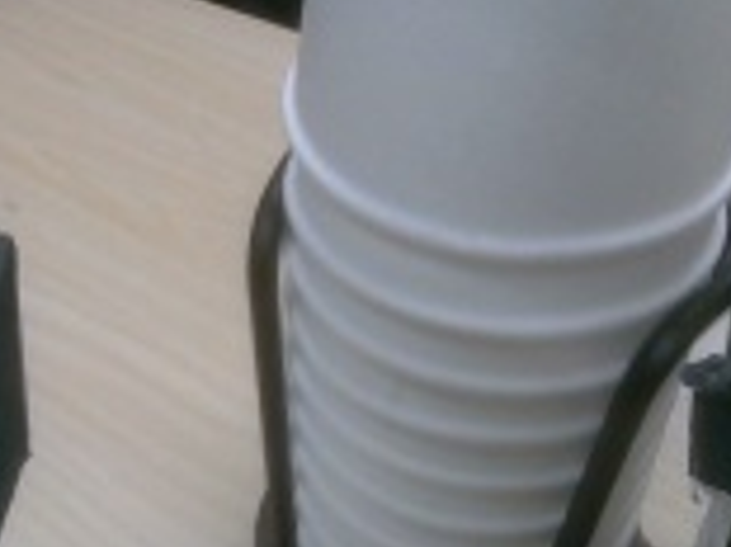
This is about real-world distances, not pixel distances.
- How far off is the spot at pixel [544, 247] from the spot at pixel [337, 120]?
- approximately 0.043 m
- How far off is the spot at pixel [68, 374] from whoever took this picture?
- approximately 0.348 m
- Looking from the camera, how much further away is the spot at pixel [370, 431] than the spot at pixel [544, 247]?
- approximately 0.036 m
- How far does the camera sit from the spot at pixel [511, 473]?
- approximately 0.207 m
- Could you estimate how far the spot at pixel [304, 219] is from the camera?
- approximately 0.201 m
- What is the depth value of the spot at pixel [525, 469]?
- approximately 0.205 m
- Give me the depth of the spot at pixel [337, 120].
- approximately 0.184 m
